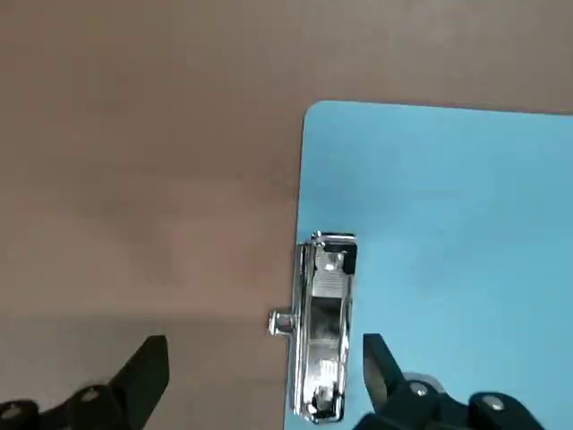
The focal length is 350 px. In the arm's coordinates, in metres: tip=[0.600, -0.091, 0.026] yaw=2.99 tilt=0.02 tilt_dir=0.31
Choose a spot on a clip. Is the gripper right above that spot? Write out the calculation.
Clip: pixel (324, 322)
Where the gripper would land: (271, 321)
Gap right in the image ≈ 0.026 m
Gap up in the image ≈ 0.000 m
Image right, in the arm's axes = (cos(yaw), sin(yaw)) = (cos(2.99), sin(2.99)) = (-0.989, 0.151)
Image up, in the arm's axes = (-sin(yaw), cos(yaw)) = (-0.151, -0.989)
Move = gap right · image right + gap up · image up = 0.026 · (-0.989, 0.151) + 0.000 · (-0.151, -0.989) = (-0.026, 0.004) m
Goal = tip + move = (0.600, -0.091) + (-0.026, 0.004) = (0.574, -0.087) m
Distance to move = √((-0.026)² + 0.004²) = 0.026 m
Lined up (within 0.02 m)? 0.026 ≥ 0.02, so no
